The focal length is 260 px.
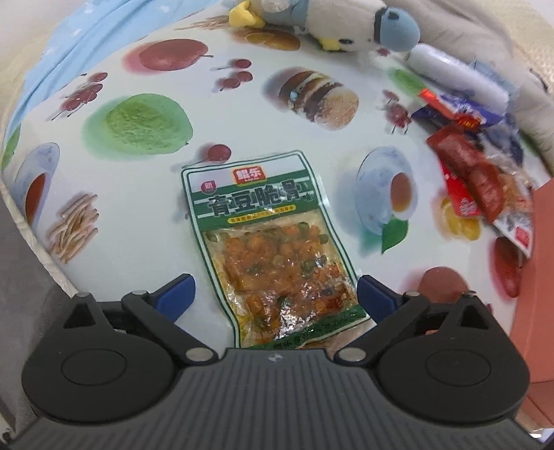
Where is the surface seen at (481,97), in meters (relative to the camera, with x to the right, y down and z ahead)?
(0.366, -0.214, 0.316)

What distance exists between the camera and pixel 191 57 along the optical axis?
252mm

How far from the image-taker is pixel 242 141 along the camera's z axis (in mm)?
213

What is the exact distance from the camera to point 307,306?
0.165 meters

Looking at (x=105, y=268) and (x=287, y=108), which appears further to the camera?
(x=287, y=108)

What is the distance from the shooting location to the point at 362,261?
190 mm

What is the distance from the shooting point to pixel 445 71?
1.036 feet

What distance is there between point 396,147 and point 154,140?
241 mm

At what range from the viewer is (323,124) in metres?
0.246

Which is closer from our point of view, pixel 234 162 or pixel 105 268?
pixel 105 268

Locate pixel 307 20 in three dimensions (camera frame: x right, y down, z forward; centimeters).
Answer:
(4.1, -26.3, 27.1)

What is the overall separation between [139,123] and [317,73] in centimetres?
21.5

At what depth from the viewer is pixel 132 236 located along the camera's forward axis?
15.7 cm

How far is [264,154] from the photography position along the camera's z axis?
8.33 inches

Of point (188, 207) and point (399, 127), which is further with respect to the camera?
point (399, 127)

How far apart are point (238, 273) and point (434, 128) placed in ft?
1.023

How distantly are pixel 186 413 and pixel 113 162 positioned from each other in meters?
0.195
